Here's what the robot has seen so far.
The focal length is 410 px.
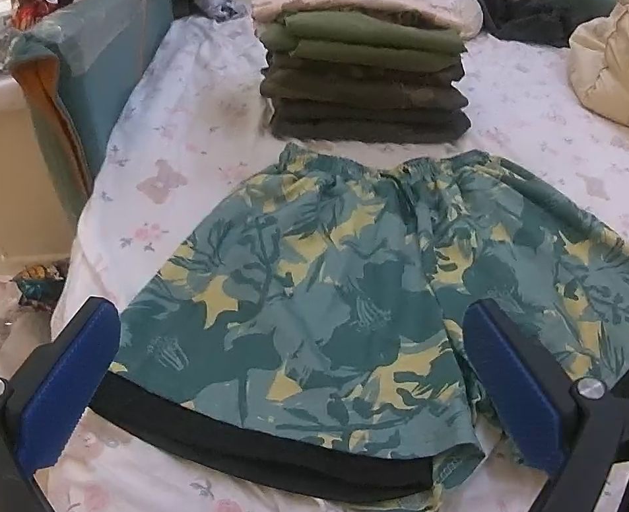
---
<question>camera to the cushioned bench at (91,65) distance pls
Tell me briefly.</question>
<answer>Close to 15.8 inches.</answer>
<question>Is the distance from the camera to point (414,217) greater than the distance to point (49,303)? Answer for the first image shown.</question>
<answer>no</answer>
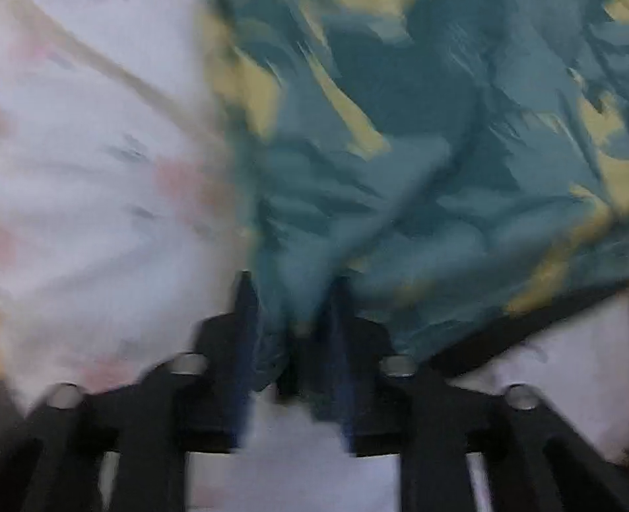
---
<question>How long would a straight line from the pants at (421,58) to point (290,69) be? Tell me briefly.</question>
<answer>They're about 2.2 inches apart.</answer>
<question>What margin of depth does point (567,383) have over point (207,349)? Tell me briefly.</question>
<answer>Approximately 5.2 inches.</answer>
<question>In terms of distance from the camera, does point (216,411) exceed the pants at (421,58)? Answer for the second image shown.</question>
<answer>no</answer>
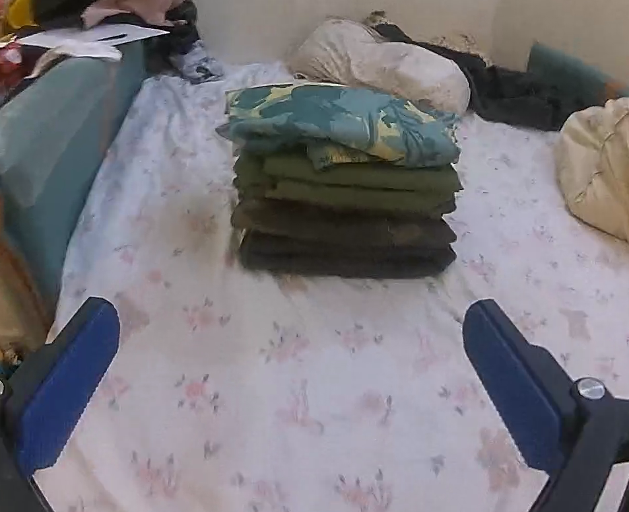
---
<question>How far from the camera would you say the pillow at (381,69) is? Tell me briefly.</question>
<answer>About 43.5 inches.</answer>
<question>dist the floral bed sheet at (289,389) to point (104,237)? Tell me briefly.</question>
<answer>Roughly 12.5 inches in a straight line.</answer>
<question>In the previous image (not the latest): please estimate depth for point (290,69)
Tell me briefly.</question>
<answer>It's about 5.7 inches away.</answer>
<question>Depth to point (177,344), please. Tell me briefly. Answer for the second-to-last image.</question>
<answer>Approximately 7.1 inches.</answer>
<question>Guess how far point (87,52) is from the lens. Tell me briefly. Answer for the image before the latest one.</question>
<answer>Depth: 6.3 inches.</answer>
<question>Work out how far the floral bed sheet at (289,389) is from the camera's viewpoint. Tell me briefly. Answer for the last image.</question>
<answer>Roughly 16.2 inches from the viewpoint.</answer>
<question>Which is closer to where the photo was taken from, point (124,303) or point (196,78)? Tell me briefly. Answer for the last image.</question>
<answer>Closer: point (124,303)</answer>
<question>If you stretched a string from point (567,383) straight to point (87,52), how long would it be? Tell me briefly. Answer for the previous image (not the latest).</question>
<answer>~13.2 inches</answer>
